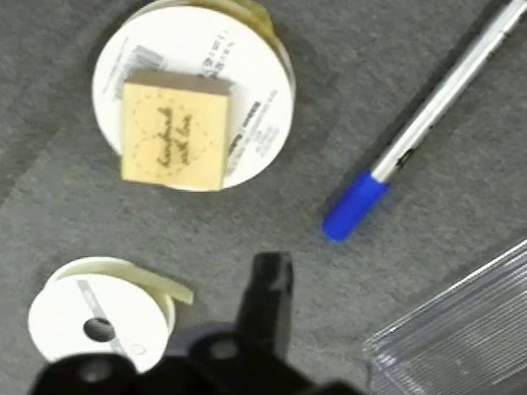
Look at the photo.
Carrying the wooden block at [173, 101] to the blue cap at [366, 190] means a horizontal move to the right in the frame.
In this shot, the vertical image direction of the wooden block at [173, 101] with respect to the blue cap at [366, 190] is up.
